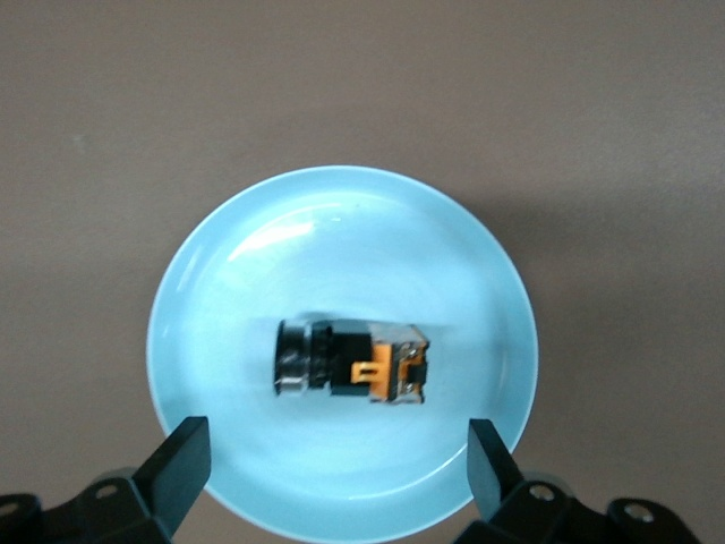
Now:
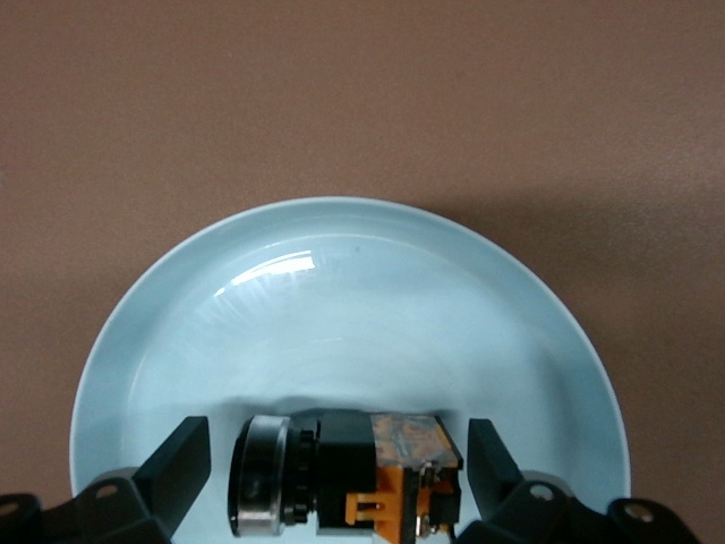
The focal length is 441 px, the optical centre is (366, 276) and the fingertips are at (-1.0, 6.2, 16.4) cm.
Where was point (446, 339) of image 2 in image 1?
[420, 270]
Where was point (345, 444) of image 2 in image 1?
[350, 333]
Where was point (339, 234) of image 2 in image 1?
[344, 193]
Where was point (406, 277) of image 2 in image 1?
[391, 226]
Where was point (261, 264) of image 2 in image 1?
[284, 215]
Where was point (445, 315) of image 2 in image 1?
[421, 255]
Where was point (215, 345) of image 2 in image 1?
[251, 274]
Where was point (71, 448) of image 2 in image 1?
[151, 348]
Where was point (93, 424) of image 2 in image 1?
[164, 331]
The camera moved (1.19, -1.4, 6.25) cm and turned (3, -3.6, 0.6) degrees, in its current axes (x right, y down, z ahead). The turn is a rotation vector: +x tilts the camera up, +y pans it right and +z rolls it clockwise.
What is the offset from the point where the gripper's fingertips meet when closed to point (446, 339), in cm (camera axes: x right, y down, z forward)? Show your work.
Match in image 1: (420, 270)
Lens distortion: small
Corrected for the turn = (420, 270) rotated by (-3, 3.6, -0.6) degrees = (448, 292)
Parallax in y = 292 − 339 = -47 px
Pixels from centre = 292 − 276 = 16 px
Depth = (focal length × move down − pixels from centre × move ahead) / parallax = (441 × (-1.4) − 16 × 6.25) / (-47) = (-617.4 − 100) / (-47) = -717.4 / (-47) = 15.3 cm
Right of the camera = (x − centre x) × depth / focal length = (446 − 366) × 15.3 / 441 = 2.8 cm
Down from the camera = (y − centre y) × depth / focal length = (339 − 276) × 15.3 / 441 = 2.2 cm
Offset = (right, down, depth) − fingertips = (2.8, 2.2, 15.3) − (-1.0, 6.2, 16.4) = (3.8, -4.0, -1.1) cm
Between the fingers? no
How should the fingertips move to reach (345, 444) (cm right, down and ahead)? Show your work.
Match in image 1: (350, 333)
Lens distortion: small
Corrected for the turn = (350, 333) rotated by (-3, 3.6, -0.6) degrees = (378, 357)
Parallax in y = 357 − 444 = -87 px
Pixels from centre = 357 − 276 = 81 px
Depth = (focal length × move down − pixels from centre × move ahead) / parallax = (441 × (-1.4) − 81 × 6.25) / (-87) = (-617.4 − 506.25) / (-87) = -1123.65 / (-87) = 12.9 cm
Right of the camera = (x − centre x) × depth / focal length = (345 − 366) × 12.9 / 441 = -0.6 cm
Down from the camera = (y − centre y) × depth / focal length = (444 − 276) × 12.9 / 441 = 4.9 cm
Offset = (right, down, depth) − fingertips = (-0.6, 4.9, 12.9) − (-1.0, 6.2, 16.4) = (0.4, -1.3, -3.5) cm
Between the fingers? maybe
